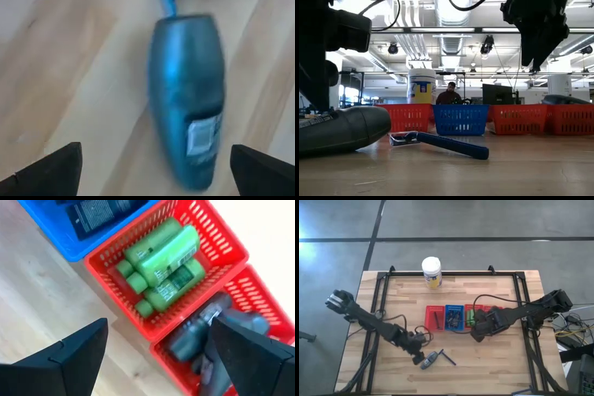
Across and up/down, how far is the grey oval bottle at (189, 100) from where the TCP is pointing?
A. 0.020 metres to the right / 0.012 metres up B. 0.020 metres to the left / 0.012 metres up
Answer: A. 0.020 metres to the right / 0.012 metres up
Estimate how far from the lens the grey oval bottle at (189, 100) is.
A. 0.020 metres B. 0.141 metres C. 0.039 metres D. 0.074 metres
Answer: B. 0.141 metres
